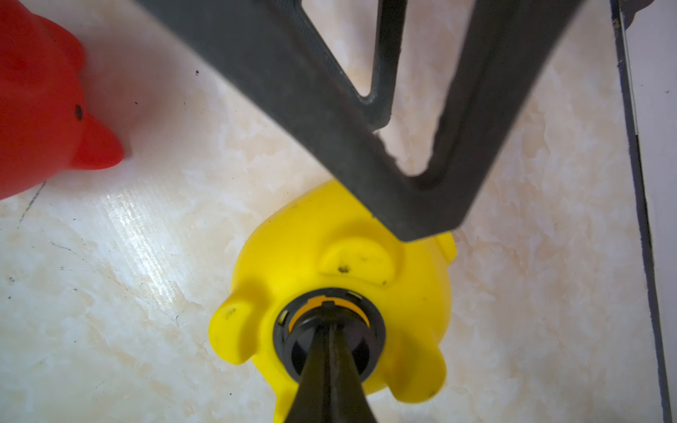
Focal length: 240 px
### Which has the larger distance to the camera, the point at (132, 319) or the black plug at (365, 348)?
(A) the point at (132, 319) (B) the black plug at (365, 348)
A

### Now find how far the point at (480, 268) is from the black plug at (365, 348).
(A) 3.1 in (B) 6.9 in
B

### What's the distance from my viewpoint to the point at (413, 377)?
(A) 2.4 in (B) 3.8 in
B

### is the camera less than 2 in away from the yellow pig at (292, 256)
(A) No (B) Yes
A

